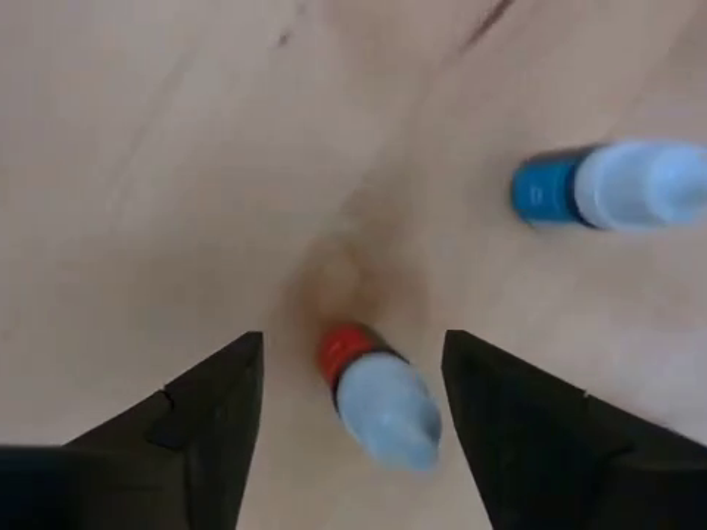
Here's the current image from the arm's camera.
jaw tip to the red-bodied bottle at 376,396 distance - 1.9cm
